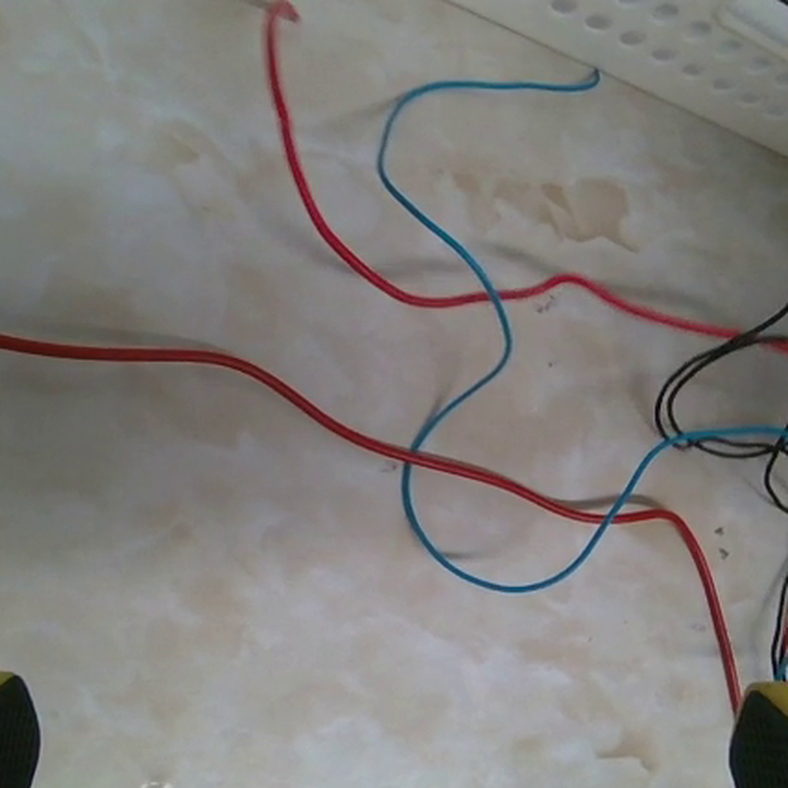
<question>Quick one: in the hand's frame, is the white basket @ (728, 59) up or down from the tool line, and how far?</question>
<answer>up by 8.4 cm</answer>
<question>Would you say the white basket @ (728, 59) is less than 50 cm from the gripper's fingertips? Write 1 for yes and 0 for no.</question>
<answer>1</answer>
